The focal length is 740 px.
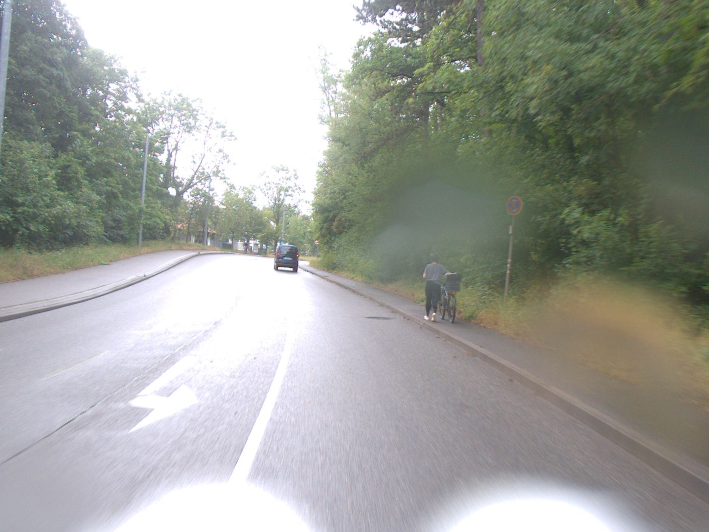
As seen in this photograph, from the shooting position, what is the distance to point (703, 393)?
7.87 m

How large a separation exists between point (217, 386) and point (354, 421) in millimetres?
2398

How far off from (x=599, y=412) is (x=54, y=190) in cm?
3382

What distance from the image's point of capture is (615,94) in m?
13.7

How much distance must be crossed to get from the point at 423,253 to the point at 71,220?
1719 centimetres

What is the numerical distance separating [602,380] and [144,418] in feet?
17.9

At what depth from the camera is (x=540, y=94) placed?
41.9ft

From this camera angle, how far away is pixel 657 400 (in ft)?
25.8

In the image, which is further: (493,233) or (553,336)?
(493,233)

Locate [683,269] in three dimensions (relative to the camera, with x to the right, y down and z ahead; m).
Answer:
(5.46, 0.06, 12.12)

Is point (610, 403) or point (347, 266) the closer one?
point (610, 403)

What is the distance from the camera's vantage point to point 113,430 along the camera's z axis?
6.62 meters

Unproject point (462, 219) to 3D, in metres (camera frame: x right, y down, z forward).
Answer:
(2.65, -1.07, 17.88)

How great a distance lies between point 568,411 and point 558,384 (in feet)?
3.51

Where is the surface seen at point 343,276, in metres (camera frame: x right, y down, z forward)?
(-0.63, 0.57, 43.42)

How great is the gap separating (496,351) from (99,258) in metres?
29.6

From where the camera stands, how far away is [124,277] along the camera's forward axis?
2984 centimetres

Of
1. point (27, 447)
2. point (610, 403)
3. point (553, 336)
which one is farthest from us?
point (553, 336)

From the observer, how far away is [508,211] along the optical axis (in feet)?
56.6

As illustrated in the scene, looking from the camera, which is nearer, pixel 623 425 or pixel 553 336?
pixel 623 425

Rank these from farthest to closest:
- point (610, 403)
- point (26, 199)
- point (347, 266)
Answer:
point (347, 266)
point (26, 199)
point (610, 403)

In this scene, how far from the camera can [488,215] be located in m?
19.5

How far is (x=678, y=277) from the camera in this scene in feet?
39.5
